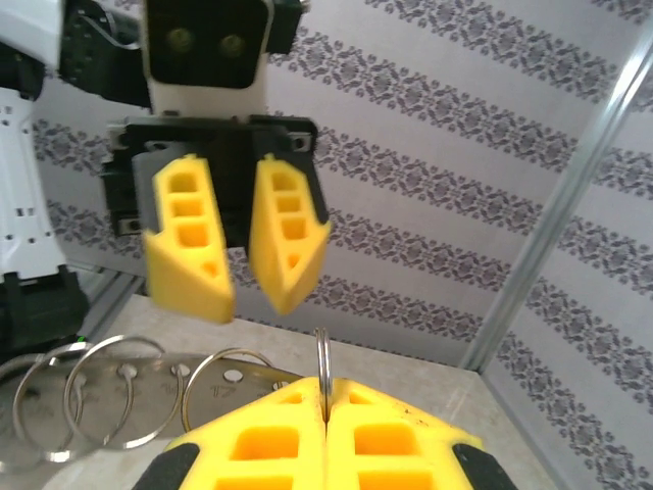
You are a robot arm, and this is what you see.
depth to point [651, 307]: 59.2 cm
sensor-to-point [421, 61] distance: 67.4 cm
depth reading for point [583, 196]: 76.3 cm
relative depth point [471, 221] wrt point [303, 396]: 71.2 cm
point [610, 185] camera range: 71.2 cm
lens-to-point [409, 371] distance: 77.4 cm
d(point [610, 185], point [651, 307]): 23.6 cm
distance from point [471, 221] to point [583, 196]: 21.2 cm
